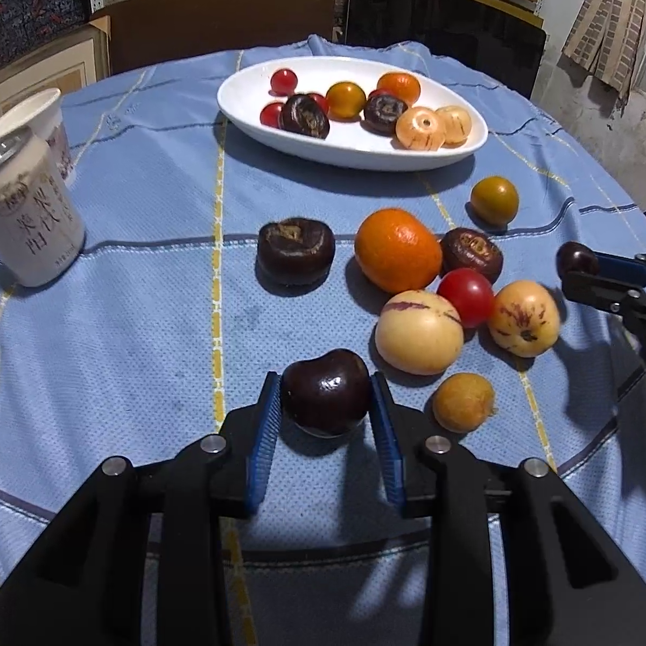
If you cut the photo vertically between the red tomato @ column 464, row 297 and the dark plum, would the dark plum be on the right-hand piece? no
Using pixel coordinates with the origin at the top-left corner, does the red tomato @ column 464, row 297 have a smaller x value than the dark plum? no
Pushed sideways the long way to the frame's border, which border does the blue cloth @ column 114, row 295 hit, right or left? right
